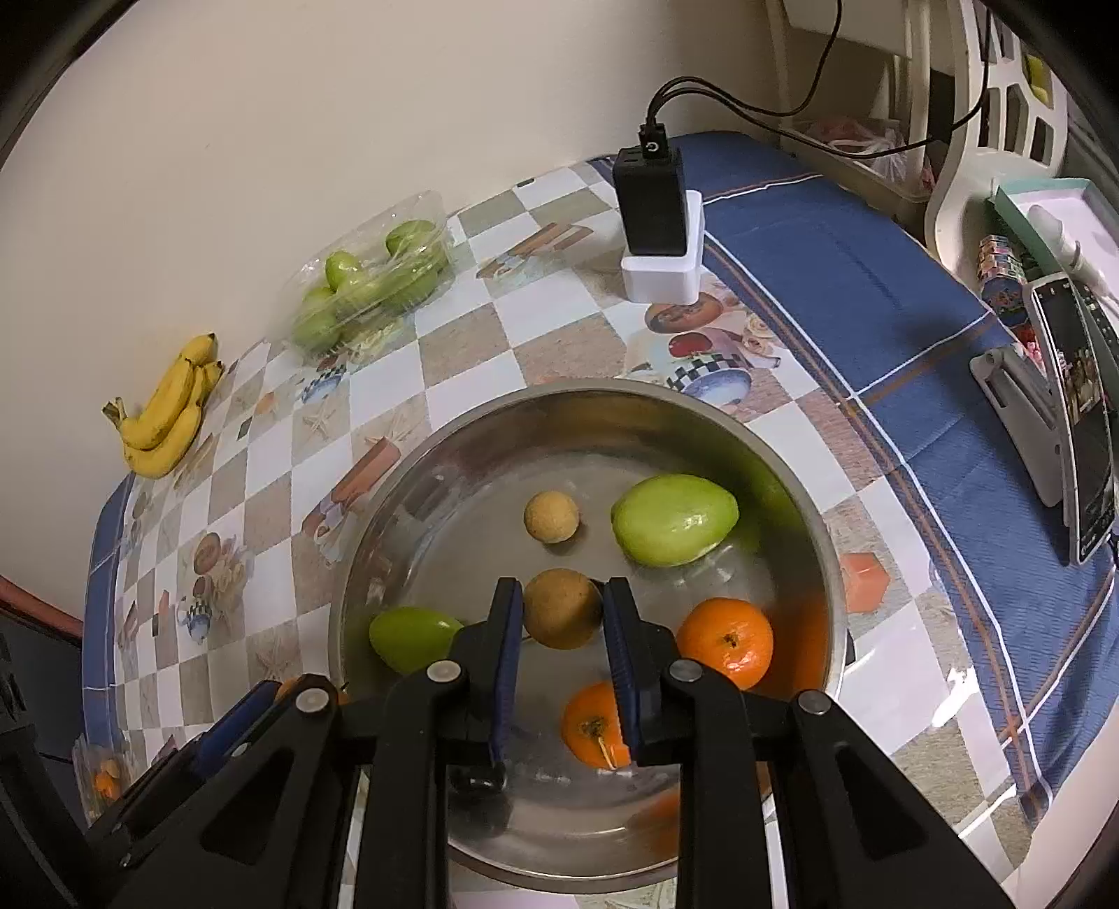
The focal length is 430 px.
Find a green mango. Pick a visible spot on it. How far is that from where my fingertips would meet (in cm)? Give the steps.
Where the fingertips would meet: at (561, 598), depth ≈ 12.9 cm
Green mango: at (675, 519), depth ≈ 16.8 cm
Forward = object depth - fingertip depth = 16.8 - 12.9 = 3.9 cm
Right of the fingertips ≈ 4.7 cm
Down from the fingertips ≈ -2.1 cm
Straight-line distance = sqrt(forward^2 + right^2 + down^2) = sqrt(3.9^2 + 4.7^2 + (-2.1)^2) = 6.5 cm
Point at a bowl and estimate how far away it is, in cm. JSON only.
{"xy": [700, 406], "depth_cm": 18.7}
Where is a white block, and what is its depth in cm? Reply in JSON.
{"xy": [662, 280], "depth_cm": 24.7}
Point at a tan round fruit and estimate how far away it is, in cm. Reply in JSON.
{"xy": [564, 609], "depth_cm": 12.6}
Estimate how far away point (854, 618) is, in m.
0.154
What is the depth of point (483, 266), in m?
0.337
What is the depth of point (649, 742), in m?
0.065
